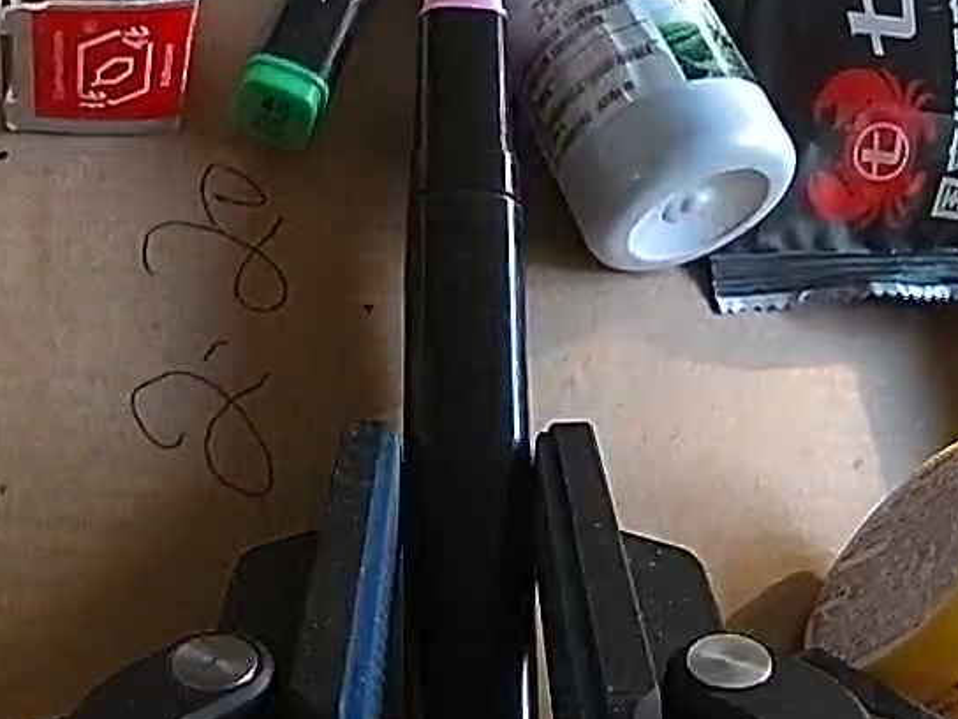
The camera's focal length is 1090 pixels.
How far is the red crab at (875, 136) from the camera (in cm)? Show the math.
Physical span ~ 2.6 cm
Edges: (868, 224), (881, 69)
Apparent span = sqrt((881 - 868)**2 + (224 - 69)**2) = 156 px
Depth = focal length * physical span / apparent span = 1090 * 2.6 / 156 = 18.2 cm
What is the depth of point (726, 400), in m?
0.161
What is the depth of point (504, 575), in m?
0.113
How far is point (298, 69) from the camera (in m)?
0.151
